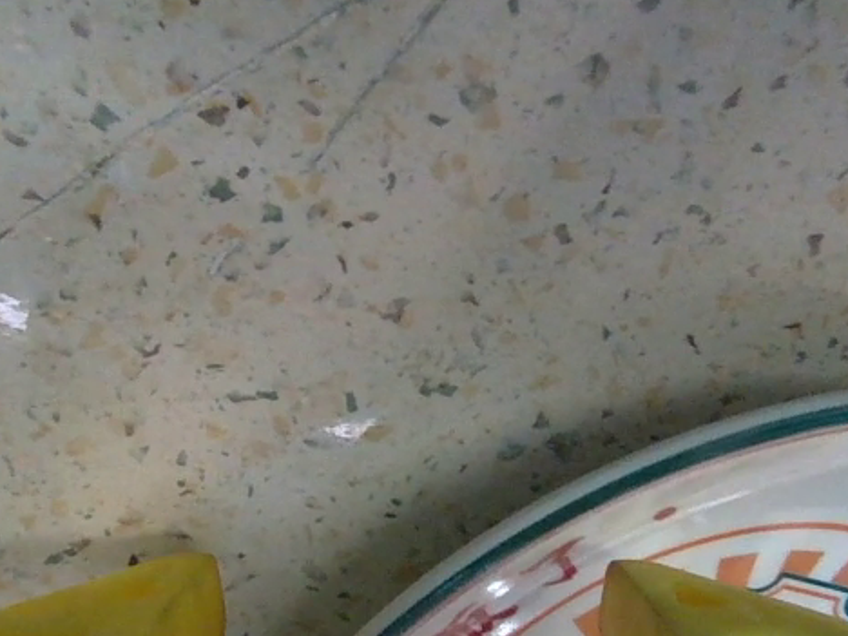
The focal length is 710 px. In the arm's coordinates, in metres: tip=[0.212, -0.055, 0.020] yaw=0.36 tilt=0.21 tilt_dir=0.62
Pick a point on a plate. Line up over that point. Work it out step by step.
Plate: at (828, 502)
Where the gripper would land: (410, 596)
Gap right in the picture ≈ 0.066 m
Gap up in the picture ≈ 0.002 m
Picture right, in the arm's axes = (cos(yaw), sin(yaw)) = (cos(0.36), sin(0.36)) = (0.936, 0.352)
Picture up, in the arm's axes = (-sin(yaw), cos(yaw)) = (-0.352, 0.936)
Move = gap right · picture right + gap up · picture up = 0.066 · (0.936, 0.352) + 0.002 · (-0.352, 0.936) = (0.061, 0.025) m
Goal = tip + move = (0.212, -0.055) + (0.061, 0.025) = (0.273, -0.030) m
Distance to move = √(0.061² + 0.025²) = 0.066 m
Lined up already (within 0.02 m)? 0.066 ≥ 0.02, so no
